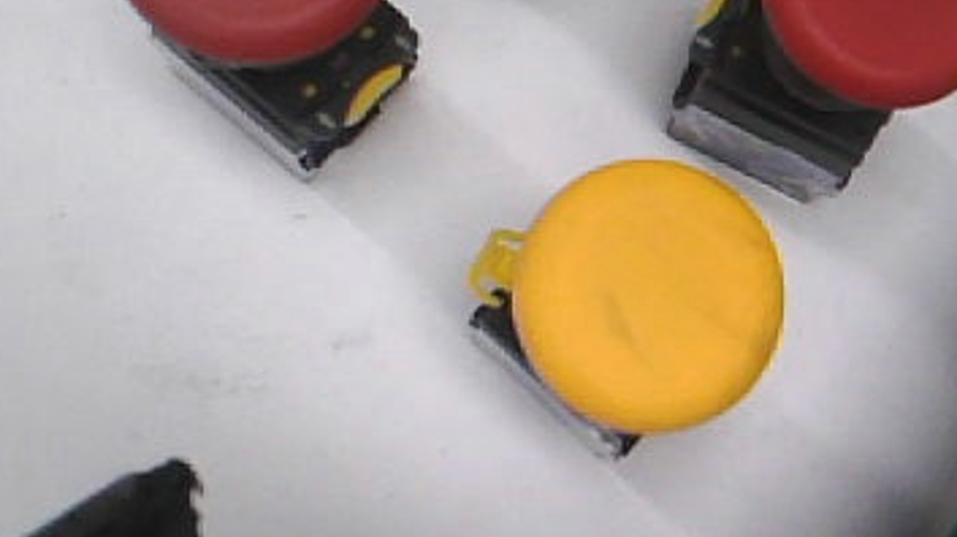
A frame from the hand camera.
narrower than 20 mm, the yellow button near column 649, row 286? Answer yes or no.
No.
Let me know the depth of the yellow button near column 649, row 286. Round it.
The estimated depth of the yellow button near column 649, row 286 from the camera is 18 cm.
